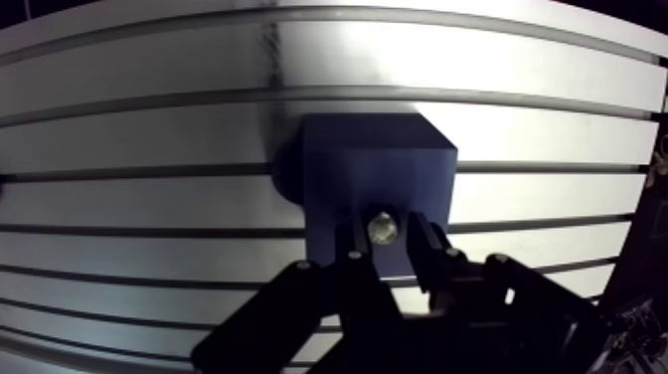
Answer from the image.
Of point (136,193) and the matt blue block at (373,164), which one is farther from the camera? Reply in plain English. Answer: As for the matt blue block at (373,164) and point (136,193), the farther away is point (136,193).
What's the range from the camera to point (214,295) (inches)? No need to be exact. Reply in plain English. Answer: From where the picture was taken, point (214,295) is about 12 inches away.
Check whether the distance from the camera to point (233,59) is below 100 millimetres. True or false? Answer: false
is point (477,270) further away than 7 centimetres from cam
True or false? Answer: true
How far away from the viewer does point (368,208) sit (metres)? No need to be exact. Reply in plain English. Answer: From the viewpoint of this photo, point (368,208) is 0.18 metres away.
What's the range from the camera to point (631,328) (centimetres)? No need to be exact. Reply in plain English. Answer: Looking through the camera, point (631,328) is about 150 centimetres away.
